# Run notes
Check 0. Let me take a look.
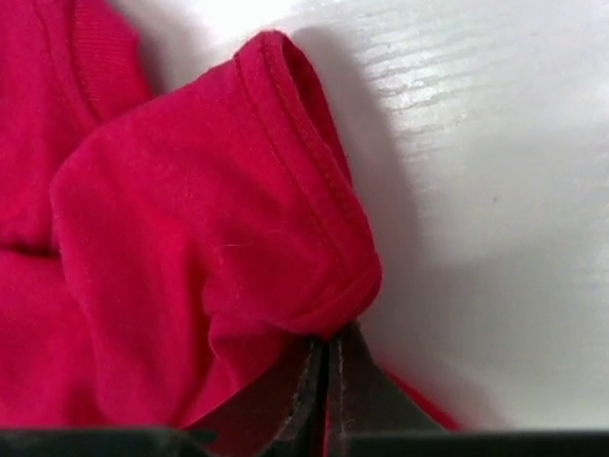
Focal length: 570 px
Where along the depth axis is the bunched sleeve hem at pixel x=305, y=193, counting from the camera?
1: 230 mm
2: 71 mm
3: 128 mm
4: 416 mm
3
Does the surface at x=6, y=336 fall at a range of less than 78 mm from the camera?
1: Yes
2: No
2
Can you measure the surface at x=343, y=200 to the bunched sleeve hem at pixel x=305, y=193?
8 mm
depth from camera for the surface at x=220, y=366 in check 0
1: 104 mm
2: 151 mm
2
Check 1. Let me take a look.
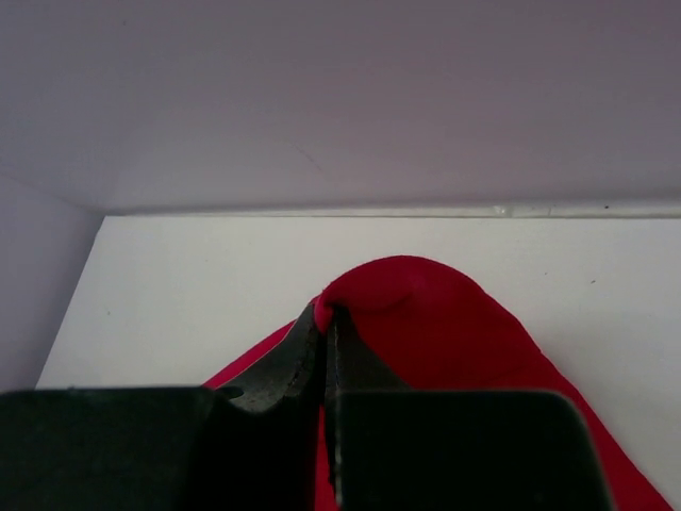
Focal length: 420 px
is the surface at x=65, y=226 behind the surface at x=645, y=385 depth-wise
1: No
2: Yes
2
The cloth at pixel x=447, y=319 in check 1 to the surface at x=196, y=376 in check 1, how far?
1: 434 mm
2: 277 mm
2
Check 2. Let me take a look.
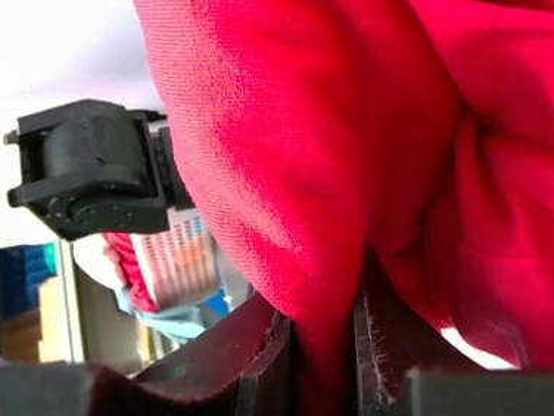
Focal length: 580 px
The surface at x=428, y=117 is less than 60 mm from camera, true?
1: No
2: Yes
1
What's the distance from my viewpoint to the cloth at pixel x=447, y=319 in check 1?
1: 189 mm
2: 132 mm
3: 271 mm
1
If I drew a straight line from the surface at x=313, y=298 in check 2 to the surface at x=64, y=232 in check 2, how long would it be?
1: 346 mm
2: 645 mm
1
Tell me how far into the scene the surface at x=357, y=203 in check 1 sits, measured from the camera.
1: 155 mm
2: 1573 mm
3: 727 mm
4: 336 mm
4
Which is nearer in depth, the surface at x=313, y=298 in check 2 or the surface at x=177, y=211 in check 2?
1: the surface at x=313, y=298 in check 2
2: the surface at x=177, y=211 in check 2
1
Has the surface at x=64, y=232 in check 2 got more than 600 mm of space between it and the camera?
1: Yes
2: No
2
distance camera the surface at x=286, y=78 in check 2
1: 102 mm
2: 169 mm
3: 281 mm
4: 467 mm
1
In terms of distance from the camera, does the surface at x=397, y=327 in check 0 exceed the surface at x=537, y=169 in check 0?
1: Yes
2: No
1
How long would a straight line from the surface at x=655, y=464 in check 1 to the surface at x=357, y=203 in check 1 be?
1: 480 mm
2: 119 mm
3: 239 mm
3
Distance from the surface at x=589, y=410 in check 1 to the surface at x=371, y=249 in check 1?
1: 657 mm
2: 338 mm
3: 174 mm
3
